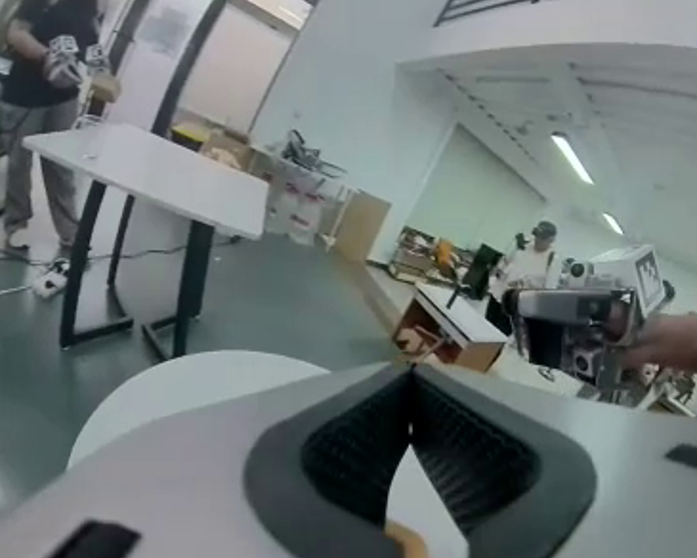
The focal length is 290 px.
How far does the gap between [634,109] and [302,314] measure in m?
3.108

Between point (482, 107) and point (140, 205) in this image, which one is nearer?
point (140, 205)

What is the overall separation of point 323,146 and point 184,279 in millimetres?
2780

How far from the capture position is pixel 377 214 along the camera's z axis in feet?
12.717

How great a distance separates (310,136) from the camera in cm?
311.0

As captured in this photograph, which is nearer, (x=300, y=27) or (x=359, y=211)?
(x=300, y=27)

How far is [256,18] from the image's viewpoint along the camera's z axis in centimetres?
239.8

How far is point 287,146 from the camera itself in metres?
2.554

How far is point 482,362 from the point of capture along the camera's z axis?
1.681 meters

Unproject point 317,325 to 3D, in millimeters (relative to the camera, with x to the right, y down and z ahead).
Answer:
(-197, 299, 1884)

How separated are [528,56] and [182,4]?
343.1cm

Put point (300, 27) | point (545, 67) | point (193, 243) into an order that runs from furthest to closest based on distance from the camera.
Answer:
point (300, 27), point (545, 67), point (193, 243)

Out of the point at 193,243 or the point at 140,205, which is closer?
the point at 193,243

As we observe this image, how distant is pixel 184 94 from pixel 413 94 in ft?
9.007

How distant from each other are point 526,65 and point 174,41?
3.622m

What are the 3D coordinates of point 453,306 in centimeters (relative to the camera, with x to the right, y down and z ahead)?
(68.0, 19.6, 181.9)

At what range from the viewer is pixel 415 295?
195.7cm

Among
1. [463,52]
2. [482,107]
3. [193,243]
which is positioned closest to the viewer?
[193,243]

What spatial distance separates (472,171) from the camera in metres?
4.192

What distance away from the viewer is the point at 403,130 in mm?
3389

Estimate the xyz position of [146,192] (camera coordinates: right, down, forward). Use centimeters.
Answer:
(-50.1, -19.1, 63.5)

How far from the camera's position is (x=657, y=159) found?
1.691m

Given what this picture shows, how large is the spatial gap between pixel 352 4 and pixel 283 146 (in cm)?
188.6
